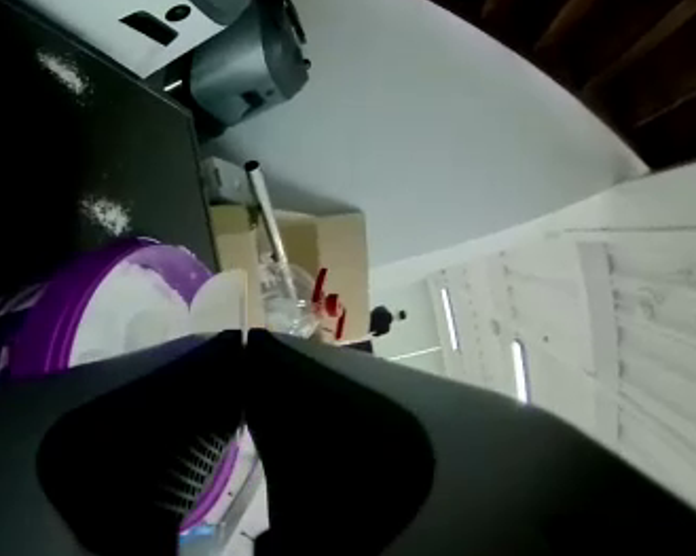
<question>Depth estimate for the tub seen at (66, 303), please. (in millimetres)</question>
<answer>106 millimeters</answer>
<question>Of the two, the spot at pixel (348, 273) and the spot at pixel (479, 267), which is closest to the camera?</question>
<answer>the spot at pixel (348, 273)</answer>
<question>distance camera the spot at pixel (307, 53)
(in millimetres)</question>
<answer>1264 millimeters</answer>
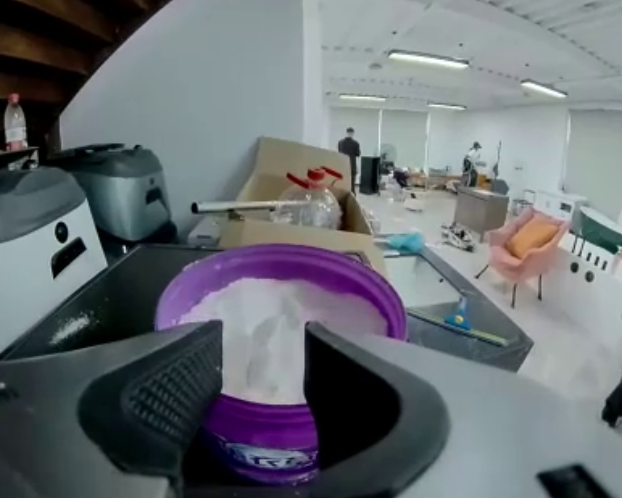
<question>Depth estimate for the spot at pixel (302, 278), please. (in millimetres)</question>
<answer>228 millimeters</answer>
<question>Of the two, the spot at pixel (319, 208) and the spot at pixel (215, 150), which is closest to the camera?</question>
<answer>the spot at pixel (319, 208)</answer>
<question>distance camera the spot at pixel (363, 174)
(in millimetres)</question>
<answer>5419 millimeters</answer>
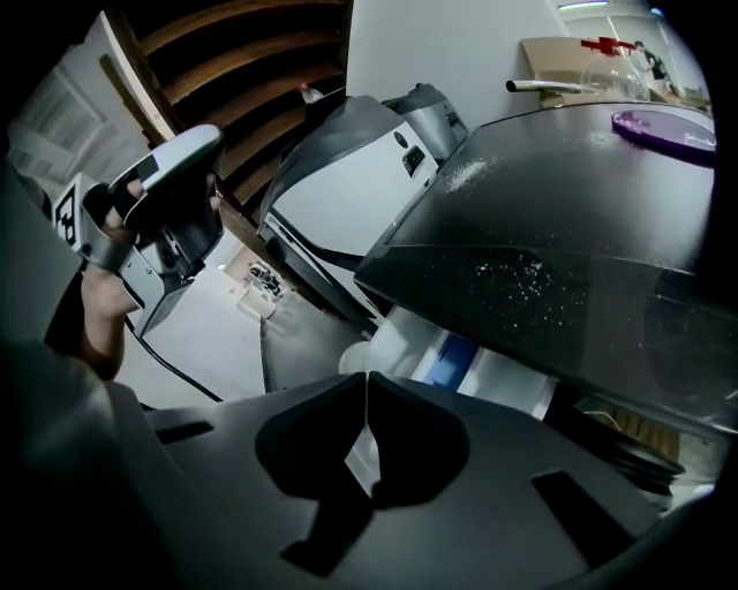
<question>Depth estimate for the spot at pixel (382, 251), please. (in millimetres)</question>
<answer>188 millimeters</answer>
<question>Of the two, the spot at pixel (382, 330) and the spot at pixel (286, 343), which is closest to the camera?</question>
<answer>the spot at pixel (382, 330)</answer>
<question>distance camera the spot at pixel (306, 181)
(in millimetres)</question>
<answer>332 millimeters</answer>
